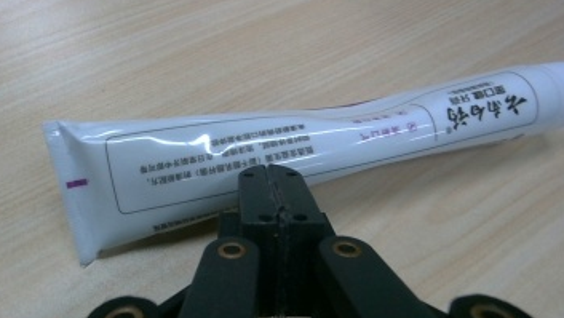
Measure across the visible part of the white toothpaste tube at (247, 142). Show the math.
Real span ≈ 17.3 cm
Endpoints: (63, 194), (525, 65)
Span in pixels = √((525 − 63)² + (194 − 65)²) = 480 px
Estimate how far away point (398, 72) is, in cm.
16.5
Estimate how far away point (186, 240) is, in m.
0.12
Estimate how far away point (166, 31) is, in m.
0.17
